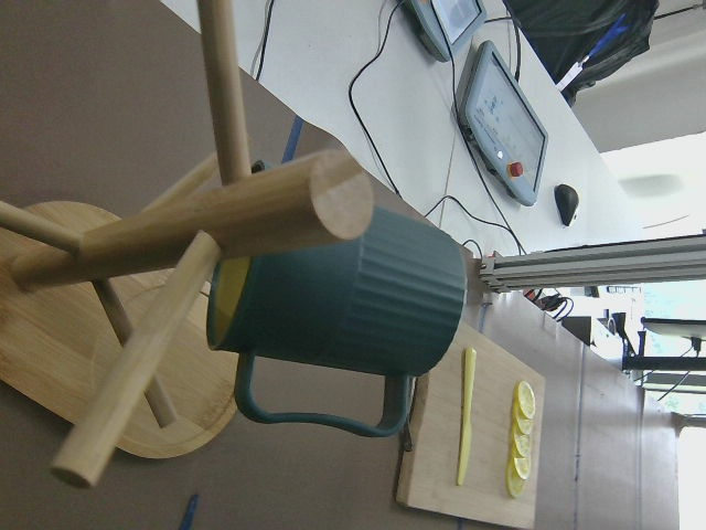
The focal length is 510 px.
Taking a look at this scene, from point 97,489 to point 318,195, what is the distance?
0.31 metres

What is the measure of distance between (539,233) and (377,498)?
774 millimetres

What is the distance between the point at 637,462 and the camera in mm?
1050

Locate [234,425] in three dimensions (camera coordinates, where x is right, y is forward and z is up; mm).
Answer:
(-97, 418, -128)

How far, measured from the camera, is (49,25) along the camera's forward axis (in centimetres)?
35.8

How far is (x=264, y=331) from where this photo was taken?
198 millimetres

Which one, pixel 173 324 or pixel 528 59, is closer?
pixel 173 324

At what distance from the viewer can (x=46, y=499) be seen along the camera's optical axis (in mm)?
318

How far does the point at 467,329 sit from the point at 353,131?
0.32 metres

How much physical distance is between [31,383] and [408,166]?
62.1 cm

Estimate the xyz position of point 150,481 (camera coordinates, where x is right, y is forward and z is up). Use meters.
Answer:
(-0.145, 0.365, -0.152)

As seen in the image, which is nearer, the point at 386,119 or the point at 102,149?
the point at 102,149

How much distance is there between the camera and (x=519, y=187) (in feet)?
3.38

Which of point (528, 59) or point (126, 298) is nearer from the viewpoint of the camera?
point (126, 298)

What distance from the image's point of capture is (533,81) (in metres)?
1.21

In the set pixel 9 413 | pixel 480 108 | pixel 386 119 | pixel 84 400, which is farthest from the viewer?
pixel 480 108

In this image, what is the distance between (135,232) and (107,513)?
23.9 cm

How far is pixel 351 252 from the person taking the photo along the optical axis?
19.7 centimetres

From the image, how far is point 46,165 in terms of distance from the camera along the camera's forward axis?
34.6cm

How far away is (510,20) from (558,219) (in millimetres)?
461

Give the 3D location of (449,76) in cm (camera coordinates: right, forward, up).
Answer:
(17.6, 94.0, 35.0)

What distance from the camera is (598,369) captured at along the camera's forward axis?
3.205 ft

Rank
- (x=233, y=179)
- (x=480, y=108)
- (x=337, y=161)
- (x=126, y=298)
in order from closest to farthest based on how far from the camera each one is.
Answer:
(x=337, y=161), (x=233, y=179), (x=126, y=298), (x=480, y=108)
